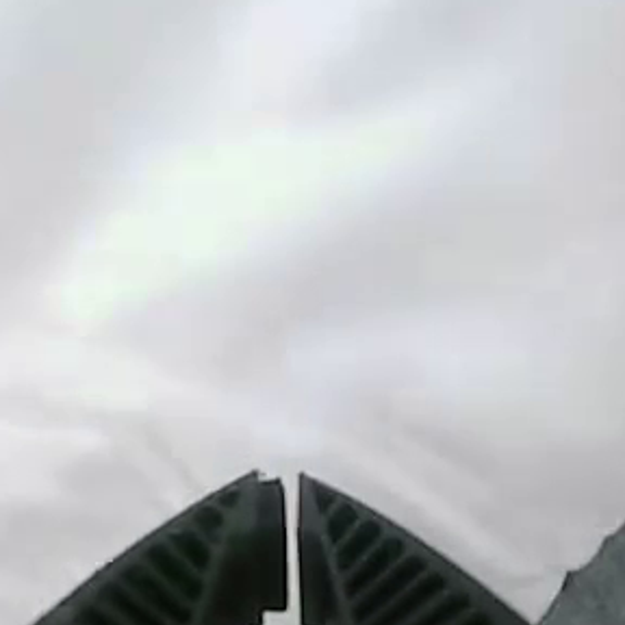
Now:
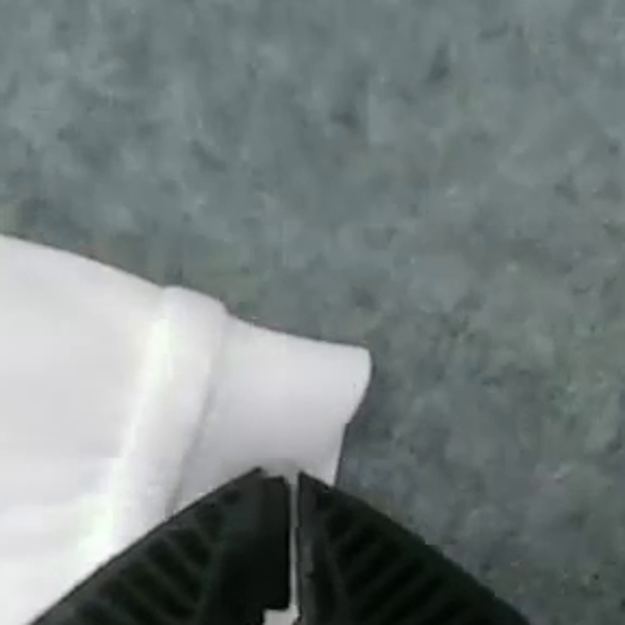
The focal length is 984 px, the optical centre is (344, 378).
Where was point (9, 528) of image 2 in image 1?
out of view
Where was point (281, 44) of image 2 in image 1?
out of view
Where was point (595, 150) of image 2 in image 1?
out of view
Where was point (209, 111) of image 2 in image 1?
out of view
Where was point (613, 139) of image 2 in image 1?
out of view
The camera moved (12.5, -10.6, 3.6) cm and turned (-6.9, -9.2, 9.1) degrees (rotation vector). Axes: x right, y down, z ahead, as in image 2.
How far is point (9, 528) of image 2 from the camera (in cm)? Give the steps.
Match in image 1: out of view, so can't triangulate
Depth by eye ≈ 11.8 cm
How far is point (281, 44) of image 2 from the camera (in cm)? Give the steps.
Match in image 1: out of view, so can't triangulate
Depth by eye ≈ 10.9 cm
